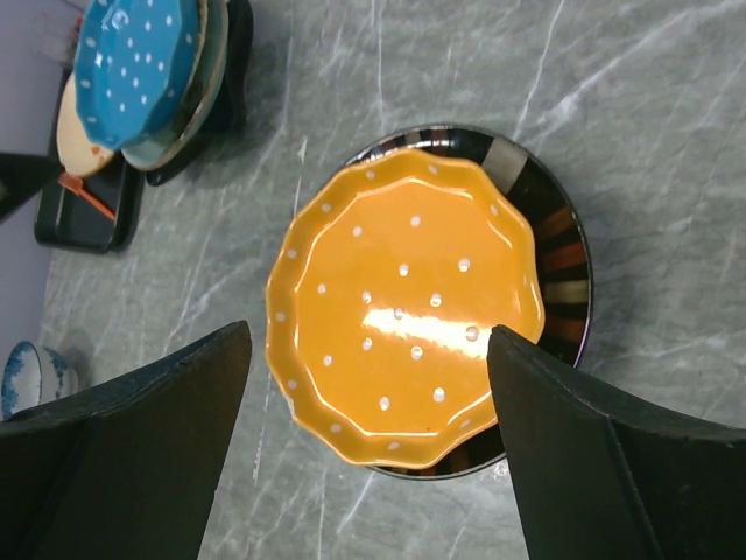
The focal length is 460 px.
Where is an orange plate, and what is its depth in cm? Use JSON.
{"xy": [408, 257], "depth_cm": 29.4}
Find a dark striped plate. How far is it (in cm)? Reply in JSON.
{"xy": [514, 169], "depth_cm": 26.7}
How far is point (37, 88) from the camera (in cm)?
69.6
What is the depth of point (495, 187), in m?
0.257
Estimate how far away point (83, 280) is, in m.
0.632
